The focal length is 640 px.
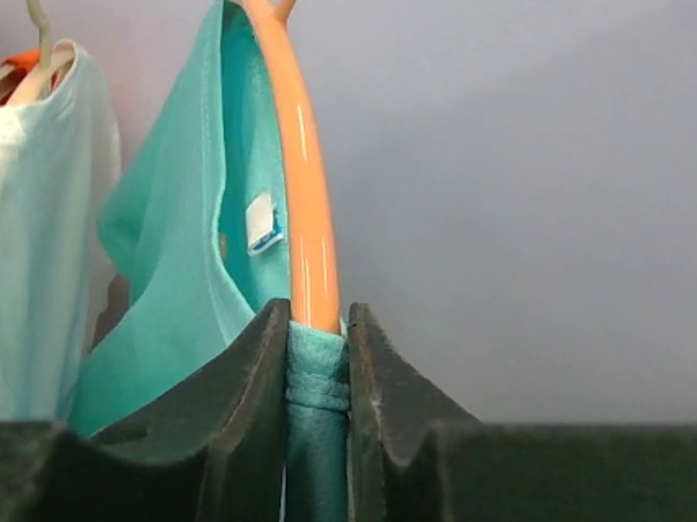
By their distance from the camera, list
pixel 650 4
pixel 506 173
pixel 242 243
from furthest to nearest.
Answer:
pixel 506 173 → pixel 650 4 → pixel 242 243

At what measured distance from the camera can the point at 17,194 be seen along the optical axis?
0.296 meters

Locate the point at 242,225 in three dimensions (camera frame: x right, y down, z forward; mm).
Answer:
(-39, -13, 234)

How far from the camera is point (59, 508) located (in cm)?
3.6

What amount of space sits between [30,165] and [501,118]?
14.48 inches

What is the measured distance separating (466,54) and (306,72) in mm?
141

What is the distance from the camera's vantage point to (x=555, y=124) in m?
0.521

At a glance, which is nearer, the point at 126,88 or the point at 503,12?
the point at 503,12

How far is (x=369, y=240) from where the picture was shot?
2.036 ft

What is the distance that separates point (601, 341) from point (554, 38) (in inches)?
11.29

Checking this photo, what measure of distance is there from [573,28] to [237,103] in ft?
1.098

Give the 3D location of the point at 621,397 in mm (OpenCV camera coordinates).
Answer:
(267, 133, 626)

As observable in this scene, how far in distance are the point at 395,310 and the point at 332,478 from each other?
534 mm

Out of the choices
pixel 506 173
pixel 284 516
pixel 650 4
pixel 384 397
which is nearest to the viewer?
pixel 384 397

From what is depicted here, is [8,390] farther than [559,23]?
No

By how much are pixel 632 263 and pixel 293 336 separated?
1.658ft

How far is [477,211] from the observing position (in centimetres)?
57.5

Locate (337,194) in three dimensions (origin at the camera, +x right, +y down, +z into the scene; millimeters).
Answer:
(-11, -63, 606)

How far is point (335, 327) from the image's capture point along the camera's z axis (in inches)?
5.23

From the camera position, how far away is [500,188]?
559 mm

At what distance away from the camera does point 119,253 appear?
384mm

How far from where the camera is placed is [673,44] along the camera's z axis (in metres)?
0.470

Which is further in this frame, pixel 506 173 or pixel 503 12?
pixel 506 173
